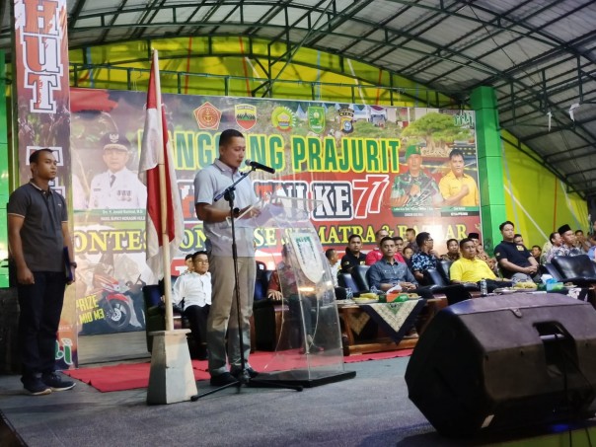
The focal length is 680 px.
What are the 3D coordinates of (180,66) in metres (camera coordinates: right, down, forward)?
(-2.41, -3.20, 13.83)

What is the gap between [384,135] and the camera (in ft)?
44.1

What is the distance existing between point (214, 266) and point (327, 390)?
0.95 metres

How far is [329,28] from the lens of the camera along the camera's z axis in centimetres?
1398

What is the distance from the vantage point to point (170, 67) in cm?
1377

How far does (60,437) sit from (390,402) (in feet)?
4.64

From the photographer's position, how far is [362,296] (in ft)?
20.3

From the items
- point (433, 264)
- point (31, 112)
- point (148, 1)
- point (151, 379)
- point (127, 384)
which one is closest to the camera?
point (151, 379)

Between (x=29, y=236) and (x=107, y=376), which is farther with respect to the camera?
(x=107, y=376)

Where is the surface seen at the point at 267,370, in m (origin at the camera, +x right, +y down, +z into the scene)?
(-0.18, 0.87, 3.99)

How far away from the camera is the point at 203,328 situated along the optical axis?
6.41 m

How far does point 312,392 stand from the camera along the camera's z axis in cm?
350

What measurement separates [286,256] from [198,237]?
7995 millimetres

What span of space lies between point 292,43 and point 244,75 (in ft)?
4.61

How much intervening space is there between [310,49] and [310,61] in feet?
0.89

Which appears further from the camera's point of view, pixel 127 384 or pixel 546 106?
pixel 546 106

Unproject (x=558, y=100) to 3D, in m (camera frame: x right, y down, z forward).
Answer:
(6.07, -2.87, 15.73)

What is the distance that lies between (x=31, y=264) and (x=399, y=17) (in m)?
11.2

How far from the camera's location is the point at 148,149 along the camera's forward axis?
376cm

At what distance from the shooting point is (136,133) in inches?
455

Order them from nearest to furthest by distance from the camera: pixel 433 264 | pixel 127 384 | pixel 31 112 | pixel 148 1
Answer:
pixel 127 384, pixel 31 112, pixel 433 264, pixel 148 1

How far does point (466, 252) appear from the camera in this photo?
6.86 metres

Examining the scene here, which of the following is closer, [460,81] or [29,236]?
[29,236]
